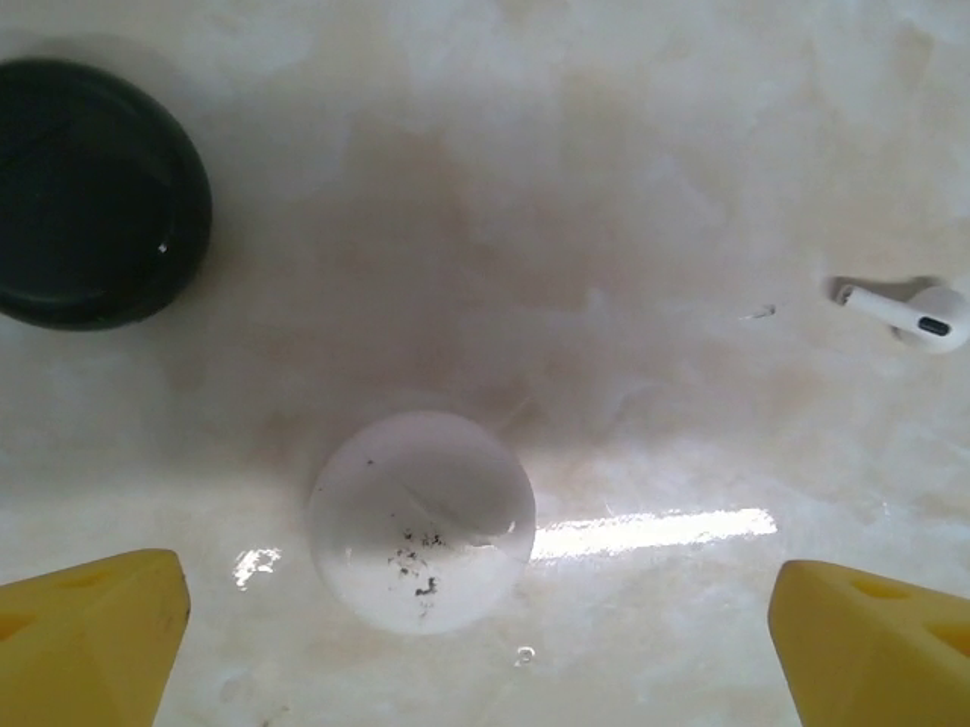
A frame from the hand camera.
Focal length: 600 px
The segment joining the black case located at 91,190 and the round white case located at 422,518 has a length of 87 mm.
To grasp the round white case located at 422,518, the gripper must open about 48 mm.
Relative to the camera, the black case located at 91,190 sits at a depth of 105 mm.
